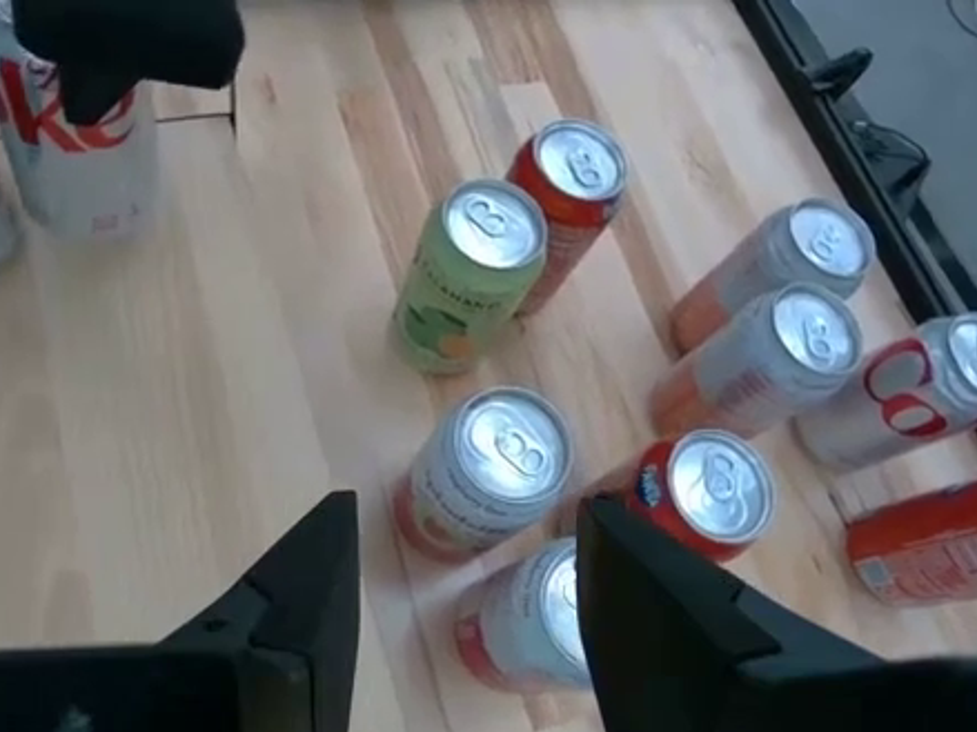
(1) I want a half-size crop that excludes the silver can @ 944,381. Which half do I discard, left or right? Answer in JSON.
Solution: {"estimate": "right"}
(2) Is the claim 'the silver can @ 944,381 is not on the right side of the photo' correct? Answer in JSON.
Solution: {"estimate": "no"}
